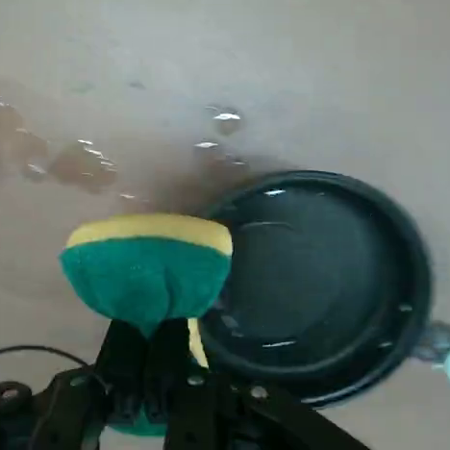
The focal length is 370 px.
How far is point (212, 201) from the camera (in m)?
0.246
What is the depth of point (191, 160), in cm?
24.0
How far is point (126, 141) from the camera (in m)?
0.241
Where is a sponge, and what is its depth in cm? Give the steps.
Position in the image: (146, 276)
Endpoints: (66, 275), (227, 275)
Apparent span = 227 - 66 = 161 px
Physical span ~ 6.2 cm
Depth = focal length * physical span / apparent span = 370 * 6.2 / 161 = 14.2 cm
